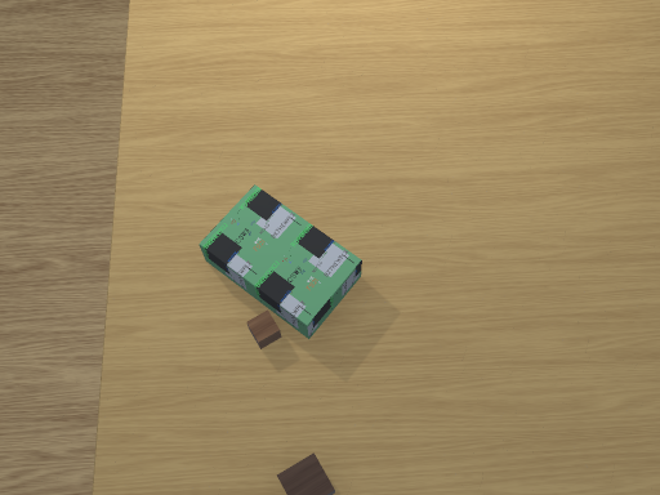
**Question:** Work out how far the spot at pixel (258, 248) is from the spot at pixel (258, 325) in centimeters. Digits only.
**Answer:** 11

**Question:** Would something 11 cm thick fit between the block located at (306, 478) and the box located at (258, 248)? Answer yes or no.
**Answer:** yes

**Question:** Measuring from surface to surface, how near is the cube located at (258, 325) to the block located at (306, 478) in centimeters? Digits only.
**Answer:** 17

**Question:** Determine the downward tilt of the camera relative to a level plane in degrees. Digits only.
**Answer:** 66

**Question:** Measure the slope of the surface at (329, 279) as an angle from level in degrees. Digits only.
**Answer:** 0

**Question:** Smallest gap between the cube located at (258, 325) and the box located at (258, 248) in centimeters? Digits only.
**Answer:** 1

